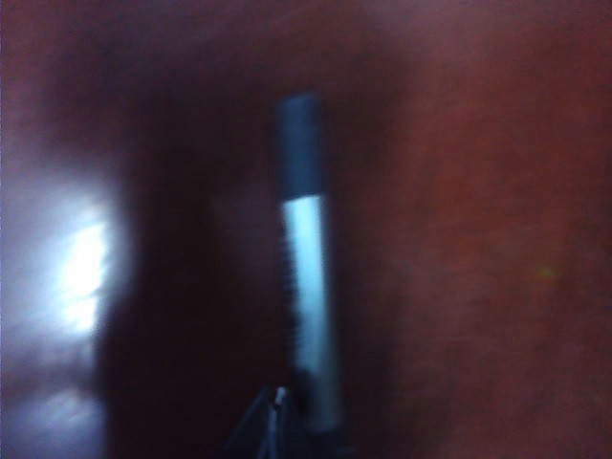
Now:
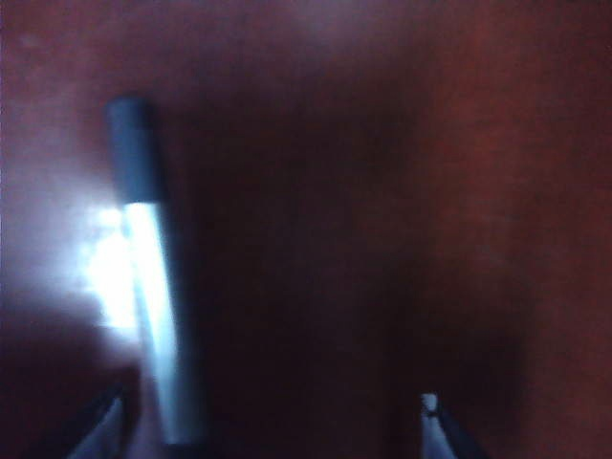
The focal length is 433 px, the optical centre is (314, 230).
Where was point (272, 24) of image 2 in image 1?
[396, 18]
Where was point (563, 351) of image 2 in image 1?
out of view
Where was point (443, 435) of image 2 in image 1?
on the gripper
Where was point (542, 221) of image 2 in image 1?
out of view
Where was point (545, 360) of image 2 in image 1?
out of view
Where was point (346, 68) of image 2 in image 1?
[461, 63]
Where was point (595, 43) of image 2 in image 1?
out of view
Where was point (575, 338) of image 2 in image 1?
out of view
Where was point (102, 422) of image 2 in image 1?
on the gripper
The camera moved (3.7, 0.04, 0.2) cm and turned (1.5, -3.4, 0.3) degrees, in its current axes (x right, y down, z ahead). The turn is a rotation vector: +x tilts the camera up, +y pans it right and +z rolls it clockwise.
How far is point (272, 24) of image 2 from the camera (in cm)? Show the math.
In image 1: (396, 18)
Lens distortion: small
Without the rotation = (396, 18) rotated by (-1.5, 3.4, -0.3) degrees = (421, 29)
Disparity in x = 421 - 272 = 149 px
Pixels from centre = 421 - 314 = 107 px
Depth = (focal length × move right - pixels from centre × move ahead) / disparity = (433 × 3.7 - 107 × 0.2) / 149 = (1602.1 - 21.4) / 149 = 1580.7 / 149 = 10.6 cm
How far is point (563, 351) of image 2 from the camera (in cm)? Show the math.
In image 1: out of view, so can't triangulate
Estimated depth ≈ 13.1 cm
